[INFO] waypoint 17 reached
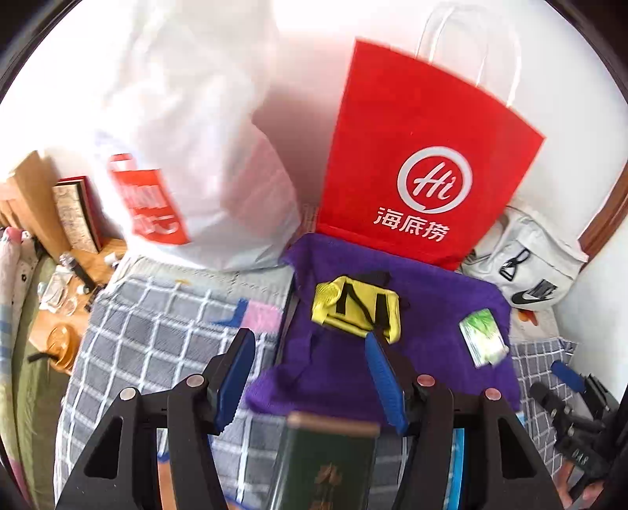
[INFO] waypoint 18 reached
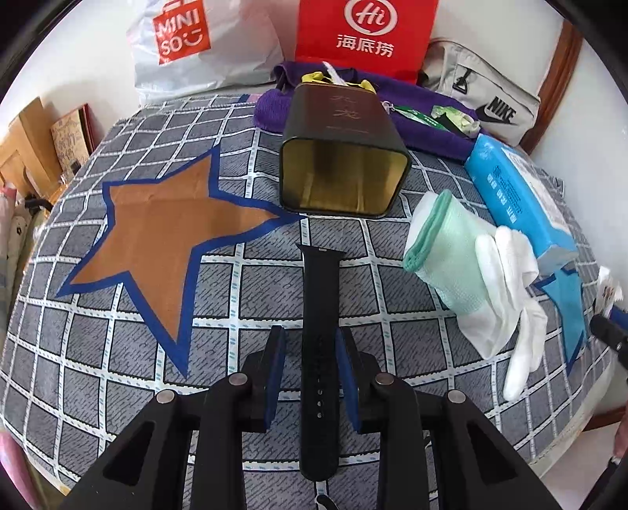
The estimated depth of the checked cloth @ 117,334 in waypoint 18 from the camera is 4 inches.
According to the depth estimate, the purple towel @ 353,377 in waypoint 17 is 9 inches from the camera.
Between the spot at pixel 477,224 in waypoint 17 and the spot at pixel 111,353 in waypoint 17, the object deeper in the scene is the spot at pixel 477,224 in waypoint 17.
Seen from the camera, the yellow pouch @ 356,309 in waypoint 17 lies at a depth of 10 inches.
